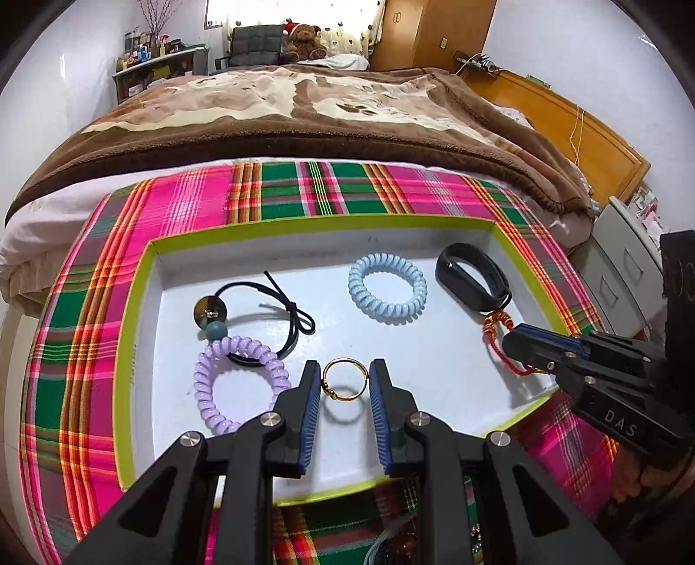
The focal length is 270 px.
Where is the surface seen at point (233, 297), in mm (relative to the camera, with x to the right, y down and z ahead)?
(-69, -1, 159)

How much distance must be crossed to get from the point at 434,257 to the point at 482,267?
0.045 metres

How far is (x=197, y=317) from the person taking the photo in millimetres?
134

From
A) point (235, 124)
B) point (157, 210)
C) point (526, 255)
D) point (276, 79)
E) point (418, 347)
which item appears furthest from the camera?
point (276, 79)

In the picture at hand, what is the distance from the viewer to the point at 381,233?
188 millimetres

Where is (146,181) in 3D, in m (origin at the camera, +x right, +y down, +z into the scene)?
(-0.226, -0.135, 0.224)

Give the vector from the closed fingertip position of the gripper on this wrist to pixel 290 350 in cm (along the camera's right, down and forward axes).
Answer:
(-2.9, -0.6, 1.5)

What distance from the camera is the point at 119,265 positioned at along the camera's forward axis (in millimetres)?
159

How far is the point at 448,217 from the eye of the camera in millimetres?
195

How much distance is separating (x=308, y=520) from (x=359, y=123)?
2.214 feet

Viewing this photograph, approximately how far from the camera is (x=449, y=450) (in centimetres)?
6.1

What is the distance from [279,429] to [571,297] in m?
0.312

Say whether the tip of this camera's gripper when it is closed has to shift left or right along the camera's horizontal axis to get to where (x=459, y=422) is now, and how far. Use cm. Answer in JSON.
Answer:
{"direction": "right", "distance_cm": 6.8}

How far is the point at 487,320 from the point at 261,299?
157 millimetres

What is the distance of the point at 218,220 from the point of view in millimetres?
200

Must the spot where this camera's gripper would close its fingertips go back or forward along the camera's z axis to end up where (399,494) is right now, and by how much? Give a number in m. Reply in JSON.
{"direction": "back", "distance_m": 0.022}

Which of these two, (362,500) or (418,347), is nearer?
(362,500)

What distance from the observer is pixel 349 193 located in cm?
24.4

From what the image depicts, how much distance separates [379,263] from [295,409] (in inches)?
5.03

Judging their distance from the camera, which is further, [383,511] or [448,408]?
[448,408]

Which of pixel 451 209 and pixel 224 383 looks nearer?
pixel 224 383

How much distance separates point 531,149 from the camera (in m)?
0.640

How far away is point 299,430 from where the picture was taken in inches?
2.88

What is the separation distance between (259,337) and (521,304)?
203mm

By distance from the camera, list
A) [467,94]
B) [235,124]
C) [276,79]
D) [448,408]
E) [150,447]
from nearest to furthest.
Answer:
[150,447], [448,408], [235,124], [276,79], [467,94]

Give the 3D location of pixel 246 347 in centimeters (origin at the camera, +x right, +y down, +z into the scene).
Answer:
(-5.0, 2.5, 13.1)

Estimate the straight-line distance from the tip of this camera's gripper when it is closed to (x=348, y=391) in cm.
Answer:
1.6
